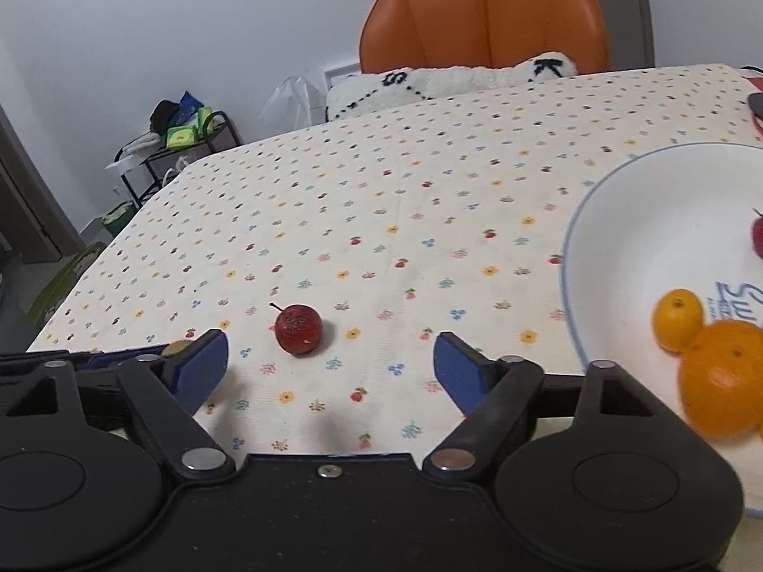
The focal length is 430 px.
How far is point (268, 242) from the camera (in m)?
0.315
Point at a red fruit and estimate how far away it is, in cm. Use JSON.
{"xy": [299, 328], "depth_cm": 20.9}
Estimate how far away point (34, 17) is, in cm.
167.8
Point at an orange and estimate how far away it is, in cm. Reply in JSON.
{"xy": [676, 315], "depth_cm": 12.0}
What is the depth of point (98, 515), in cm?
3.9
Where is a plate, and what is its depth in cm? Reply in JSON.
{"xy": [666, 222], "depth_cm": 16.7}
